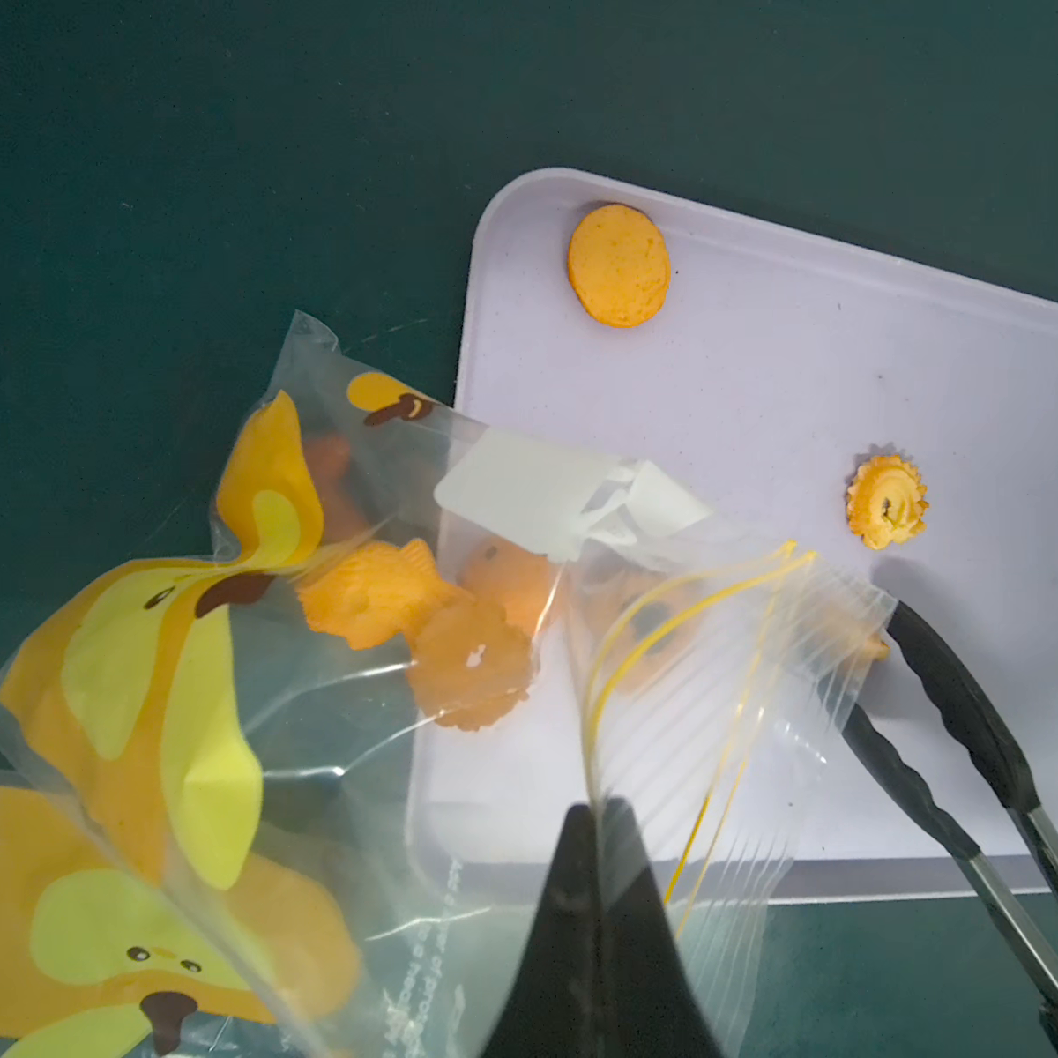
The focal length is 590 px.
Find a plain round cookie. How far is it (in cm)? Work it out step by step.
Pixel: (618, 251)
Edges: (568, 266), (670, 266)
Size in the image = 670 - 568 = 102 px
Physical size ≈ 4.0 cm
Depth = focal length · physical size / size in the image = 590 · 4.0 / 102 = 23.1 cm
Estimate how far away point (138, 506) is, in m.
0.204
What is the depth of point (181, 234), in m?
0.201
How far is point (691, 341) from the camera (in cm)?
24.5
